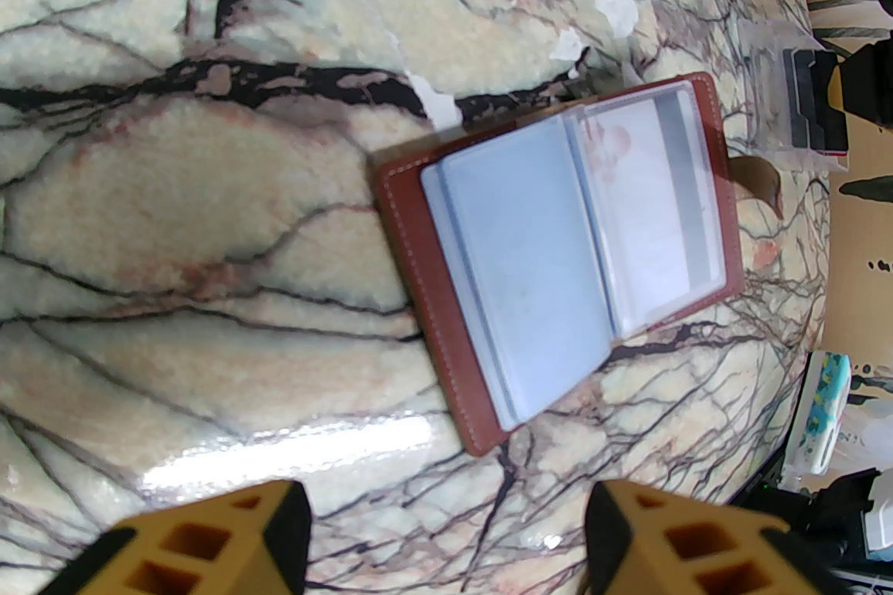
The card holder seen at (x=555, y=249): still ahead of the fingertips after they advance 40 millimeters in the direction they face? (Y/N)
Y
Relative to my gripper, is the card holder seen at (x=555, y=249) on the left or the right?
Pretty sure it's right.
